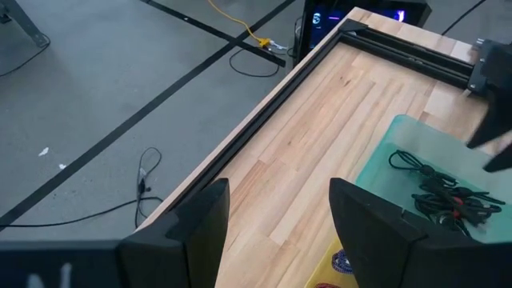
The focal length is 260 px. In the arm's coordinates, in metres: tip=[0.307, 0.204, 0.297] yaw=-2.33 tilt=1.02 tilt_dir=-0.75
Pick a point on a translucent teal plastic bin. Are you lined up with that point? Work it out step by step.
Translucent teal plastic bin: at (411, 136)
Where the gripper would land if lowered straight down: below the image
Offset right in the image ≈ 0.261 m
Offset up in the image ≈ 0.251 m
Image right, in the arm's axes = (cos(yaw), sin(yaw)) = (cos(-2.33), sin(-2.33)) = (-0.688, -0.725)
Image up, in the arm's axes = (-sin(yaw), cos(yaw)) = (0.725, -0.688)
Move = offset right × image right + offset up × image up = 0.261 × (-0.688, -0.725) + 0.251 × (0.725, -0.688) = (0.002, -0.362) m
Target = tip + move = (0.307, 0.204) + (0.002, -0.362) = (0.309, -0.158) m
Length of the move = √(0.002² + (-0.362)²) = 0.362 m
Lined up (within 0.02 m)? 0.362 ≥ 0.02, so no
